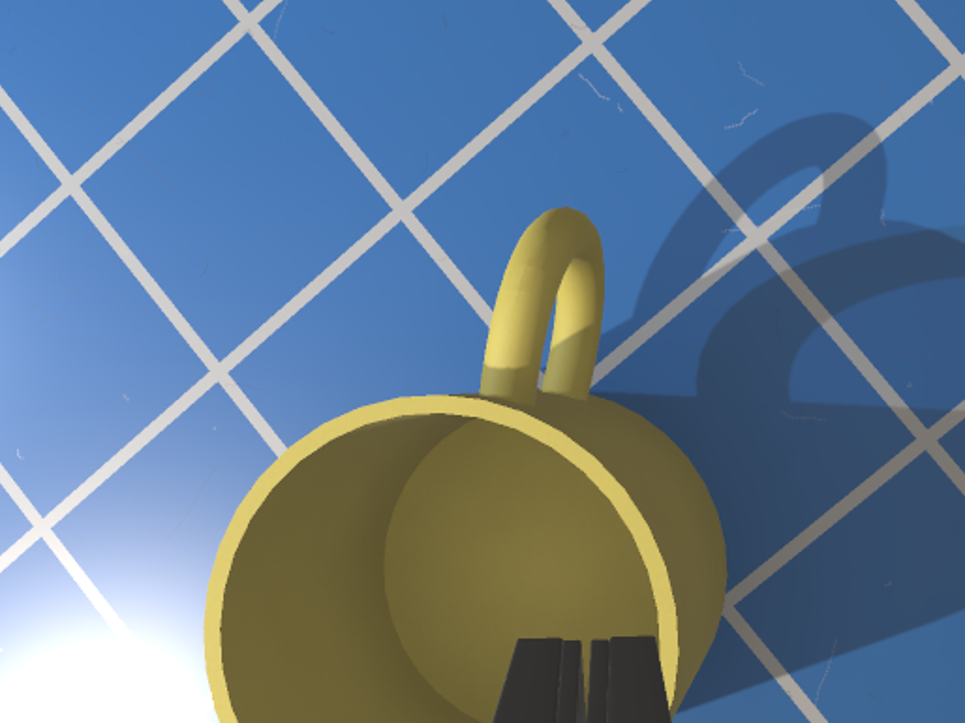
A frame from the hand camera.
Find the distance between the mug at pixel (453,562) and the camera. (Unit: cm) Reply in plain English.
In camera coordinates, the mug at pixel (453,562) has a depth of 31.7 centimetres.

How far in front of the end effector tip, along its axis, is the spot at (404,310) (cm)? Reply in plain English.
For the fingertips to be even with the spot at (404,310), the arm must advance 16.1 centimetres.

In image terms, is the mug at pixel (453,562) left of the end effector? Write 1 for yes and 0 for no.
1

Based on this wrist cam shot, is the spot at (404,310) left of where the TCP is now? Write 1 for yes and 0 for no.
1

